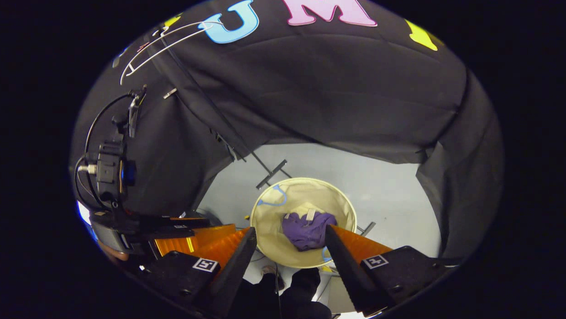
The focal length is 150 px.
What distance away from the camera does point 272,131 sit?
107.5cm

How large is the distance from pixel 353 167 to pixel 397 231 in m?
0.619

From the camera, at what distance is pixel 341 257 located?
0.088m

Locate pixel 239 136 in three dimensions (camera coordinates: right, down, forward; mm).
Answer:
(-234, -140, 758)

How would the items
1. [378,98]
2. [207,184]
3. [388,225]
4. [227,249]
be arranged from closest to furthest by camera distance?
[227,249] < [378,98] < [388,225] < [207,184]

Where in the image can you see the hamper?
(272, 225)

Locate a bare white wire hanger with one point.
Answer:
[170, 47]

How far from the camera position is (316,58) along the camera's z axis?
47.8 cm

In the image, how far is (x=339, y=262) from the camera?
0.291 ft

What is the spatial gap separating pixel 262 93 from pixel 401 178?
1136mm

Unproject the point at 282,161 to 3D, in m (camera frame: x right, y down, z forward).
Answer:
(-0.005, 0.014, 1.126)

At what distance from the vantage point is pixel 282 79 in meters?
0.643

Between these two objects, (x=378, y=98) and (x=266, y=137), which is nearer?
(x=378, y=98)

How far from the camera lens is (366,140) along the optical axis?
849 mm

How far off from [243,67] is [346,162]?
95.8 cm

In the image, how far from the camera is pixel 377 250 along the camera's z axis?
0.254 ft

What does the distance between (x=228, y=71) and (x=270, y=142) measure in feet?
2.422

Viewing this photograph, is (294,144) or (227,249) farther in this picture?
(294,144)

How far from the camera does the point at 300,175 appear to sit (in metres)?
1.026
